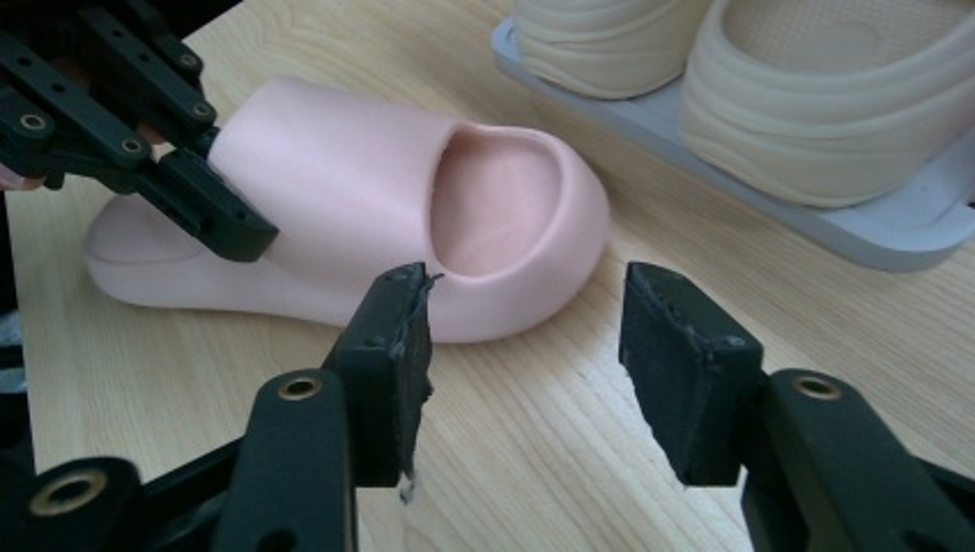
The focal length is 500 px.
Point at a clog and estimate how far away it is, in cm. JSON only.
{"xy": [392, 185], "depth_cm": 16.9}
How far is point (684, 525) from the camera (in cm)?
15.0
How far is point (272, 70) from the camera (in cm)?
35.6
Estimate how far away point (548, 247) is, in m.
0.166
